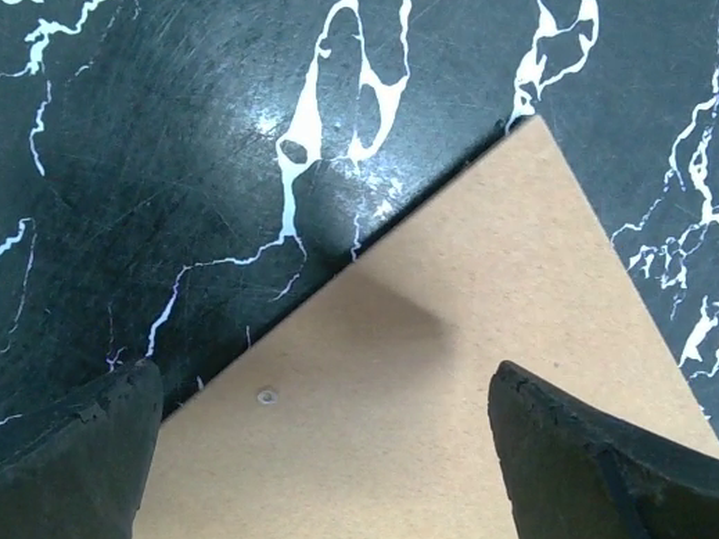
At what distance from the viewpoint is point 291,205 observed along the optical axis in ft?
0.482

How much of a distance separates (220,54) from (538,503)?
0.114m

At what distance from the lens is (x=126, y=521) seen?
12.0 centimetres

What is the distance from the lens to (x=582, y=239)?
173 millimetres

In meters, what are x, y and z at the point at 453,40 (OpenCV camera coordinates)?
(0.023, -0.055, 0.148)

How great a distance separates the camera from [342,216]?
151mm

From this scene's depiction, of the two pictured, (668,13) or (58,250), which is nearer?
(58,250)

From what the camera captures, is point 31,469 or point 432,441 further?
point 432,441

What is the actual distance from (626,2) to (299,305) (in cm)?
11.4

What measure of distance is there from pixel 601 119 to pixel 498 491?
0.375 ft

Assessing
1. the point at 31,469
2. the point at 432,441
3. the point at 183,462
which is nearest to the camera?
the point at 31,469

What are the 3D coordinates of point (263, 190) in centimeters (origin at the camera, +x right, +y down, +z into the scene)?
(-2.3, -1.9, 14.4)

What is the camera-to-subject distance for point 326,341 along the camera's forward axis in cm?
15.8

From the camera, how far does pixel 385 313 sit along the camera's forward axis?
16.1 cm

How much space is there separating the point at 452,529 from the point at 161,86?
0.502 feet

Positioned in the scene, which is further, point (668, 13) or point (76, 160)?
point (668, 13)

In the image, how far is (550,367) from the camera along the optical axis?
182 mm

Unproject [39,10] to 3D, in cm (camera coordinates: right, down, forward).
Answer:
(-6.5, -5.3, 12.1)

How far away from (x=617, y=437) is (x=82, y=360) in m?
0.118

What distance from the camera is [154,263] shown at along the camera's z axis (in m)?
0.141

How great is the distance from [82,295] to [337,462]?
0.082 m

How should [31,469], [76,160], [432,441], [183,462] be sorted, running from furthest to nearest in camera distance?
1. [432,441]
2. [183,462]
3. [76,160]
4. [31,469]

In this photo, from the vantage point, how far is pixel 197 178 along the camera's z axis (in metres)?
0.139
